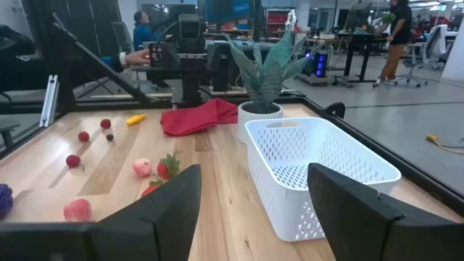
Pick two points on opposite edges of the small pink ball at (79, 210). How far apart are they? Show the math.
True size ~ 3.2 cm
Edge pixels: (64, 210), (90, 210)
Apparent size = 90 - 64 = 26 px
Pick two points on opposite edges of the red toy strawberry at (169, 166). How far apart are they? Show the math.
True size ~ 3.8 cm
Edge pixels: (159, 175), (177, 160)
Apparent size = sqrt((177 - 159)**2 + (175 - 160)**2) = 23 px
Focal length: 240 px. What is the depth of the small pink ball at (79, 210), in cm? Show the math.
Depth = focal length * true size / apparent size = 240 * 3.2 / 26 = 29.5 cm
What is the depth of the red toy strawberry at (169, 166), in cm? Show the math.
Depth = focal length * true size / apparent size = 240 * 3.8 / 23 = 39.7 cm
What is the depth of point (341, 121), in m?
0.617
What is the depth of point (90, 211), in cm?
30.7
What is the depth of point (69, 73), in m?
0.661
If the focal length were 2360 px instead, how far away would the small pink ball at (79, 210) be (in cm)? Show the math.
Depth = focal length * true size / apparent size = 2360 * 3.2 / 26 = 290.5 cm
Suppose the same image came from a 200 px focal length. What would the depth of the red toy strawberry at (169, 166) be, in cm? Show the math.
Depth = focal length * true size / apparent size = 200 * 3.8 / 23 = 33.0 cm
